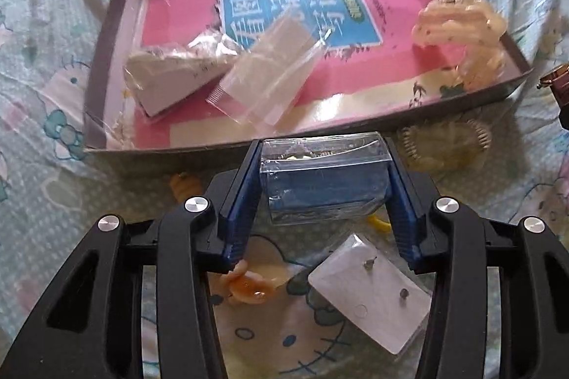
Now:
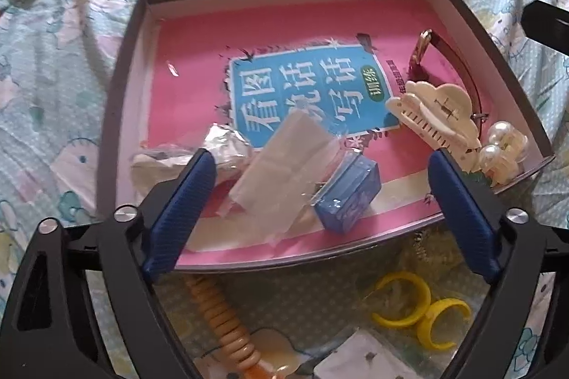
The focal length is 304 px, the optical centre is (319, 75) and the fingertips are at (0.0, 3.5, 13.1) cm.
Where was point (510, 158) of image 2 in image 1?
[488, 70]
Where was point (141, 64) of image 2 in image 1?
out of view
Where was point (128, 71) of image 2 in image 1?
out of view
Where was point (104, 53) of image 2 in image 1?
out of view
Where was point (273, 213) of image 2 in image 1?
[263, 99]
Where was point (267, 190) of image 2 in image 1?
[256, 79]
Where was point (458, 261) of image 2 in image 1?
[453, 165]
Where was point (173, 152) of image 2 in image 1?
[166, 49]
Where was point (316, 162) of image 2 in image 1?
[303, 59]
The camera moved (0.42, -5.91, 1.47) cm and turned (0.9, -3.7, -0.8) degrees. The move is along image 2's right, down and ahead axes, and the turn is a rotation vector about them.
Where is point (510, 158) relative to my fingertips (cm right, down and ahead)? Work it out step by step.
Match in image 1: (488, 70)
Lens distortion: too large to triangulate
Depth by eye ≈ 17.9 cm
Right of the camera ≈ 13.5 cm
Down from the camera ≈ 5.9 cm
From the fingertips = (right, down, depth) − fingertips = (13.5, 5.9, 17.9) − (0.0, 3.5, 13.1) = (13.5, 2.4, 4.8) cm
Would the fingertips close on that exact spot? no
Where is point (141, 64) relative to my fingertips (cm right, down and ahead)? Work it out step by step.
Match in image 1: out of view, so can't triangulate
Depth by eye ≈ 22.0 cm
Right of the camera ≈ -14.7 cm
Down from the camera ≈ -0.9 cm
From the fingertips = (right, down, depth) − fingertips = (-14.7, -0.9, 22.0) − (0.0, 3.5, 13.1) = (-14.7, -4.4, 8.9) cm
Would the fingertips close on that exact spot? no
